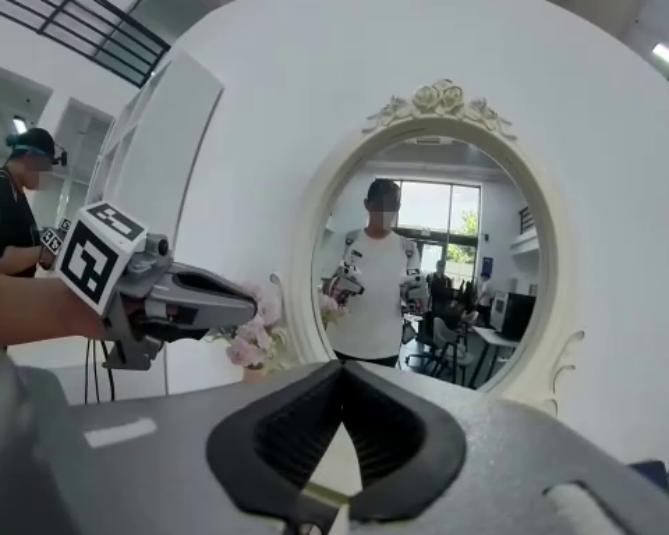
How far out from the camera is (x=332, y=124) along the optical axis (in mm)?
420

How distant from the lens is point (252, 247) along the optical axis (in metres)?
0.50

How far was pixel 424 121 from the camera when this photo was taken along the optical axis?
0.34 meters

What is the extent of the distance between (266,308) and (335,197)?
26.1 centimetres

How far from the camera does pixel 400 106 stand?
342 mm

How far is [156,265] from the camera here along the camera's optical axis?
177 millimetres

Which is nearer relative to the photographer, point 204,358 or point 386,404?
point 386,404

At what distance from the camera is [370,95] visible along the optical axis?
0.38 metres

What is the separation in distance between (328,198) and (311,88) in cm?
34.5

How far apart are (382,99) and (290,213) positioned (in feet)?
1.05

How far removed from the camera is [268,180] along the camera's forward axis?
0.49m

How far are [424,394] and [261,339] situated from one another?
0.825 feet

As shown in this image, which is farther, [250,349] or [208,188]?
[208,188]

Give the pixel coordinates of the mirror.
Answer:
(435, 259)

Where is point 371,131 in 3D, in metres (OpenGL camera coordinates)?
(0.073, 0.272, -0.372)

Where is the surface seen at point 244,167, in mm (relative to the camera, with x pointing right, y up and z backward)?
(-256, 281, -538)

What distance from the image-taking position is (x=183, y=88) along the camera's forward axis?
0.53m
